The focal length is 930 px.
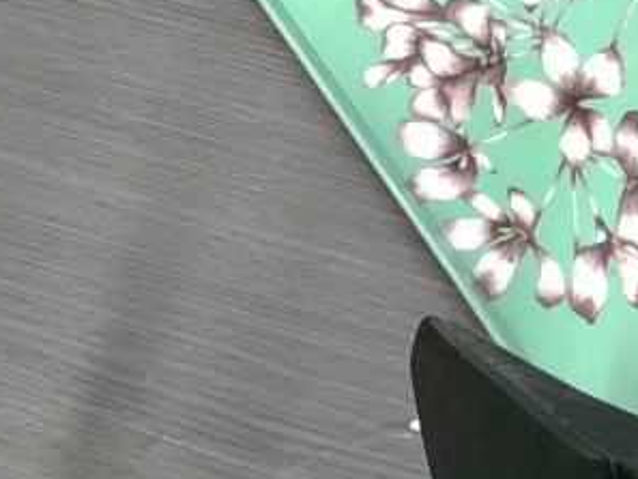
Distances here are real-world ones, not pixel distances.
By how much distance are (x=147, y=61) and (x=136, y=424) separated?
0.143 meters

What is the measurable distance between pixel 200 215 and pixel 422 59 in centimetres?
10.9

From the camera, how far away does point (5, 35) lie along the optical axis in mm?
362

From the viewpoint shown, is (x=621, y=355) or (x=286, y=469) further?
(x=621, y=355)

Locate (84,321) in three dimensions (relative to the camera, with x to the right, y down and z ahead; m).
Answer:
(-0.090, 0.031, 0.346)

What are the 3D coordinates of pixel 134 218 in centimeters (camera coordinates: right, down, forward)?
(-7.3, -0.8, 35.6)

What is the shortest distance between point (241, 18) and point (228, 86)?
30 mm

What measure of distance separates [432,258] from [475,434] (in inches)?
9.73

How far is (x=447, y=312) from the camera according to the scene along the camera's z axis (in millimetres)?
367

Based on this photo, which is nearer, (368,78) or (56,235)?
(56,235)

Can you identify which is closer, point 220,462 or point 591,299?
point 220,462

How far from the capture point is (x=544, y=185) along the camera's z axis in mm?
377

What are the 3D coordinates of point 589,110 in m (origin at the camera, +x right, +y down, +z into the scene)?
(0.104, -0.051, 0.385)

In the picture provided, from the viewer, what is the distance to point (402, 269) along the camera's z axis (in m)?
0.367

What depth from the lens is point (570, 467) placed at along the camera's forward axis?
0.096 m

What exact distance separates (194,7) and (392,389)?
17.1 cm

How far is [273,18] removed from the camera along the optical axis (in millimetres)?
362

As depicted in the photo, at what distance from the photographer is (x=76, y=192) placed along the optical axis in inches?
13.95

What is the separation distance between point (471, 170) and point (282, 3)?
0.100 metres

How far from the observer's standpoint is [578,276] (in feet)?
1.222

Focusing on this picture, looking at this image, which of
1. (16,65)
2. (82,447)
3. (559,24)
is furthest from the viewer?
(559,24)

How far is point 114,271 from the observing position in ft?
1.151

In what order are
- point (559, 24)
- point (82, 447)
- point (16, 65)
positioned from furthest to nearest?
point (559, 24)
point (16, 65)
point (82, 447)
